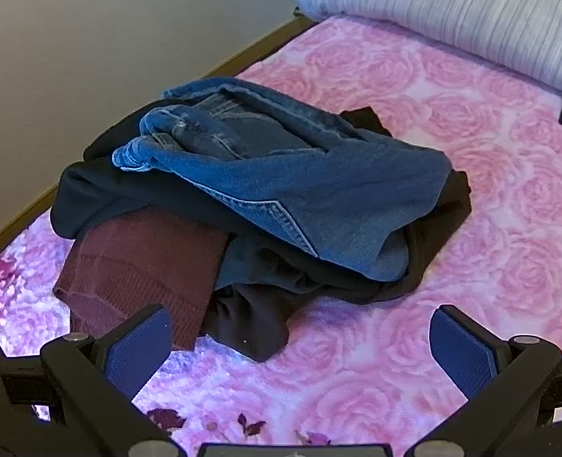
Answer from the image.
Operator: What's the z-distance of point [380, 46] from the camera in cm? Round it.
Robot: 93
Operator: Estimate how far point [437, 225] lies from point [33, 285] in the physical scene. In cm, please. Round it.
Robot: 59
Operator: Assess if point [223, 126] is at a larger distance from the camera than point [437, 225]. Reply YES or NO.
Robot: NO.
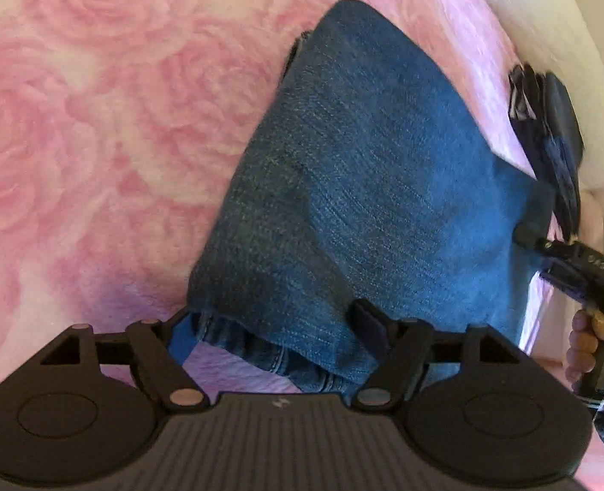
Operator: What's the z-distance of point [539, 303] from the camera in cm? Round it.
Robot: 44
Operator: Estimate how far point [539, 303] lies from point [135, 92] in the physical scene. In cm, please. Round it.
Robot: 63
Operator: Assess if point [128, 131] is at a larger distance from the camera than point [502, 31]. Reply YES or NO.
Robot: NO.
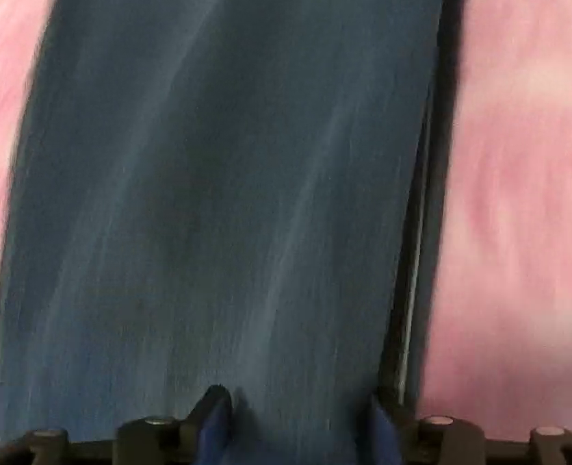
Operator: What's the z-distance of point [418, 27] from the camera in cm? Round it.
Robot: 19
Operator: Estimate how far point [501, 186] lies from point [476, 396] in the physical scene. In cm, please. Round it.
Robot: 8
